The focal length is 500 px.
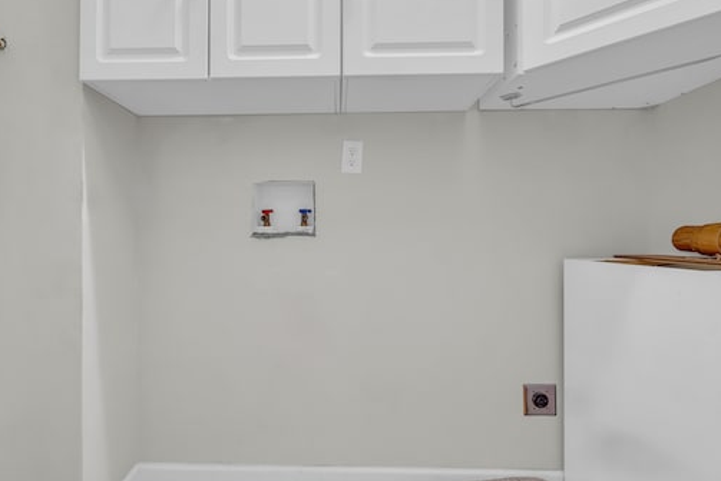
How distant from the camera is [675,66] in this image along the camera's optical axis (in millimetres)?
1295

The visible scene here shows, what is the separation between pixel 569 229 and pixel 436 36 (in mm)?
841

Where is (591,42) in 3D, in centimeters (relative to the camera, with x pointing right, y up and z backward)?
(52, 45, -117)

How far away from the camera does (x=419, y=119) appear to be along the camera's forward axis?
68.0 inches

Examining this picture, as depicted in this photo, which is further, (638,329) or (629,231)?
(629,231)

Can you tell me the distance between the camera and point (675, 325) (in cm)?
119

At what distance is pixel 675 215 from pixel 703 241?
0.36 metres

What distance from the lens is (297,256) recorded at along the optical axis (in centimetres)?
173

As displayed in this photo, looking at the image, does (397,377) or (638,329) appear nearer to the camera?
(638,329)

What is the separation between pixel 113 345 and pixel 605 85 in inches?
65.5

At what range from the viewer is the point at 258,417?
1728 mm

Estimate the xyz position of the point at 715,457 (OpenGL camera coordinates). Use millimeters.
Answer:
(731, -449, -1082)

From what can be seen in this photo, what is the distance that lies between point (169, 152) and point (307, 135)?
492 mm

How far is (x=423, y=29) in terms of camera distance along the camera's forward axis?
1.29 meters

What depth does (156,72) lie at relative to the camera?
1279 millimetres

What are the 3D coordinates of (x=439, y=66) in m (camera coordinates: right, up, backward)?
(0.20, 0.45, -1.30)

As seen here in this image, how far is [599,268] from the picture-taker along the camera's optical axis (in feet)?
4.86

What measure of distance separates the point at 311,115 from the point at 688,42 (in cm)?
106

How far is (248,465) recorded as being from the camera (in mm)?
1724

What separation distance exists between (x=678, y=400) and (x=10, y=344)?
5.66ft

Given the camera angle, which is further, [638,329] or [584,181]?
[584,181]
